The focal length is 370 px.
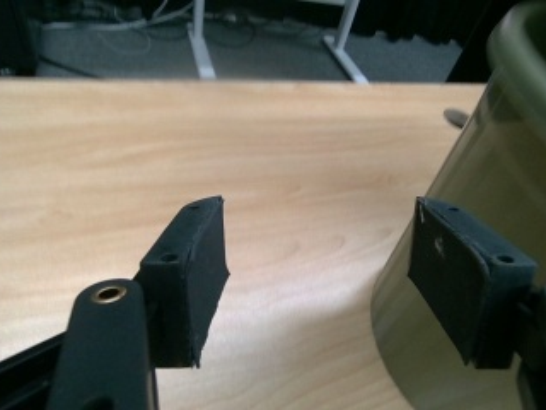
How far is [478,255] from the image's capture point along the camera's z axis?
0.234ft

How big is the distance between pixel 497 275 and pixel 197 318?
59mm

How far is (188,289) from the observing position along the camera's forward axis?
0.072 m

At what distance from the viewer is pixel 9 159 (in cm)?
30.1

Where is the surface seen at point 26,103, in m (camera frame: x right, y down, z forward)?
(-0.236, -0.098, 0.356)

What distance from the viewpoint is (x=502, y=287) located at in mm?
68

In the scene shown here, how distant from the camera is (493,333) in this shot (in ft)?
0.233

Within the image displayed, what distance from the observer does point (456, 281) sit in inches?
3.10

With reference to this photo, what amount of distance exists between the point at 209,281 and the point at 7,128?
33.4cm

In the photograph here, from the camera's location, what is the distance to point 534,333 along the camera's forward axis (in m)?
0.064

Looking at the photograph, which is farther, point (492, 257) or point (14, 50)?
point (14, 50)

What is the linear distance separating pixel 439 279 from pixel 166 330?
63 mm

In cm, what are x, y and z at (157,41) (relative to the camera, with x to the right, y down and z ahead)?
(-58.8, -83.4, 189.0)

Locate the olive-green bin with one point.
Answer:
(517, 171)

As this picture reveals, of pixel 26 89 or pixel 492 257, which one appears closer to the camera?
pixel 492 257

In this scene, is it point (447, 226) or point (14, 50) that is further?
point (14, 50)

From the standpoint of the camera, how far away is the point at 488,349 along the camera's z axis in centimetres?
7.2
